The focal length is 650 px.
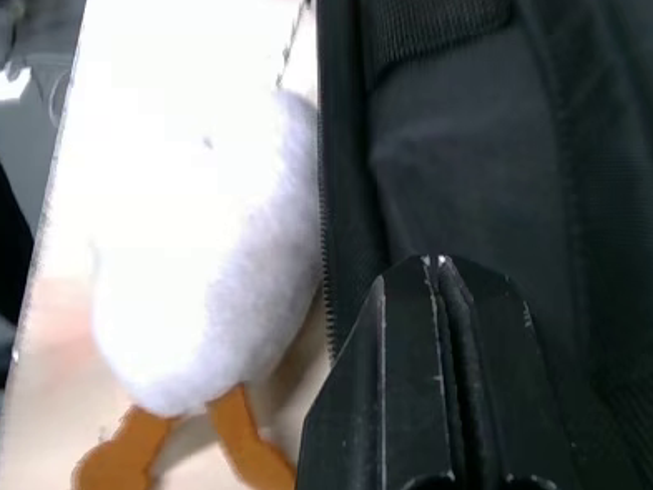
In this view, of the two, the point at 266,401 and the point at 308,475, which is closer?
the point at 308,475

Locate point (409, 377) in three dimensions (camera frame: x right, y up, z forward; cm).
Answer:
(0.8, -1.3, 6.5)

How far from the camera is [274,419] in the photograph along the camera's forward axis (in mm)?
157

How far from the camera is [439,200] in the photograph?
0.437ft

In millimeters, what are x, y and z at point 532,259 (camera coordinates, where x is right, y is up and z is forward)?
(37, -3, 116)

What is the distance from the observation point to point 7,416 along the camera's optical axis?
0.669ft

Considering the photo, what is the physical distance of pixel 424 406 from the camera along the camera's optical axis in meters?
0.06

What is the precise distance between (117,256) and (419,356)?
103mm

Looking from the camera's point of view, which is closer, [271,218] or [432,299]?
[432,299]

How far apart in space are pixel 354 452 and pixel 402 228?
7.6 cm

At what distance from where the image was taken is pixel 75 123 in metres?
0.26

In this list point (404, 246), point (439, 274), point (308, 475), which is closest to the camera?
point (308, 475)

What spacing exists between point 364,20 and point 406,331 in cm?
12.5

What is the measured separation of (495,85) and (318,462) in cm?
10.7

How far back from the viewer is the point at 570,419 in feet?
0.20

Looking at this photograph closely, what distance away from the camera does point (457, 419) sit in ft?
0.20

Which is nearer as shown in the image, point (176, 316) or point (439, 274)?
point (439, 274)

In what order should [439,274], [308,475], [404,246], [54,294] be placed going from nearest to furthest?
1. [308,475]
2. [439,274]
3. [404,246]
4. [54,294]

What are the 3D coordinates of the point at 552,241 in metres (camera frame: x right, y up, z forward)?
(0.041, 0.001, 0.117)

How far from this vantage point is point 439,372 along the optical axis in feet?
0.21

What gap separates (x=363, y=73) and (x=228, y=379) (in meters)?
0.08

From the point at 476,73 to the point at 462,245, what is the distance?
4.7cm

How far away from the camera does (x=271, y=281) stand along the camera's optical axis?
0.14 meters
